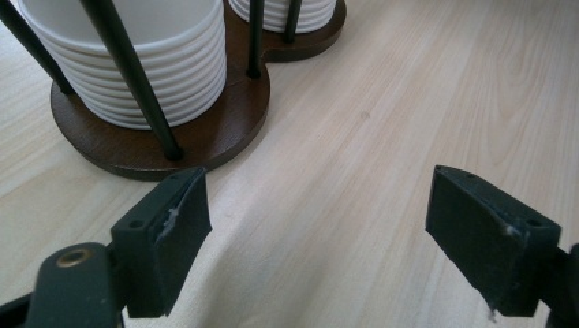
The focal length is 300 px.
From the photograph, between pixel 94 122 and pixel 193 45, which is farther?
pixel 94 122

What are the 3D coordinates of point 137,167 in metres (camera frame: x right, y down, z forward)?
(-0.067, 0.001, 0.130)

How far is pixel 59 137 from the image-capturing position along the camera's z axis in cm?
14.3

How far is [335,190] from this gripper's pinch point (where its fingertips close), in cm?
4.0

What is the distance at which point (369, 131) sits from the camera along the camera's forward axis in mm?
174

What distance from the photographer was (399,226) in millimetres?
147

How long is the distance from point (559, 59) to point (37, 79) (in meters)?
0.373

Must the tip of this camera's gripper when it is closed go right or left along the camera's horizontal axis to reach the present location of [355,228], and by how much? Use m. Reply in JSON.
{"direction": "right", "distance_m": 0.022}

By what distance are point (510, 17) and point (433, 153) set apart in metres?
0.198

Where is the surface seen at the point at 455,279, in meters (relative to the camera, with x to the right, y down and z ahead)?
(0.078, 0.054, 0.138)

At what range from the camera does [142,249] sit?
0.206ft

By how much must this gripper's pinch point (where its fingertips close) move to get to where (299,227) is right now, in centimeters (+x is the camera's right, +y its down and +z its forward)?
(-0.5, 2.2, 2.5)

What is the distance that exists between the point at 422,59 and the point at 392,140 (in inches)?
3.33

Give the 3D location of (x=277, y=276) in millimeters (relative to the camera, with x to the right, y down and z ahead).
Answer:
(-5, 48, 126)

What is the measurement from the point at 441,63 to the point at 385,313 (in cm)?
18.1

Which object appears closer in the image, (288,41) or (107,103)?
(107,103)

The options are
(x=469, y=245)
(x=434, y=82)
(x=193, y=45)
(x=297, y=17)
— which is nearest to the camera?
(x=469, y=245)

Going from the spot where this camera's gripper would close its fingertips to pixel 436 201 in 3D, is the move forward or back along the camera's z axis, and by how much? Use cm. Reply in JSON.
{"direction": "back", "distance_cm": 2.3}

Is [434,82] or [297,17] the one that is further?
[434,82]

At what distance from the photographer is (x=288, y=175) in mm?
151

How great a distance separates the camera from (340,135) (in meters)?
0.169

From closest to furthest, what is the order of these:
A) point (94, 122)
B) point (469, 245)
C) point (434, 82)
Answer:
point (469, 245)
point (94, 122)
point (434, 82)

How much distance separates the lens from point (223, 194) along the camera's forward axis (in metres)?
0.140

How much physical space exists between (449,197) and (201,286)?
9.7cm

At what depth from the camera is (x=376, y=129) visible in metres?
0.176

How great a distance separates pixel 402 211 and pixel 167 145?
4.58 inches

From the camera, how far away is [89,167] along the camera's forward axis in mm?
137
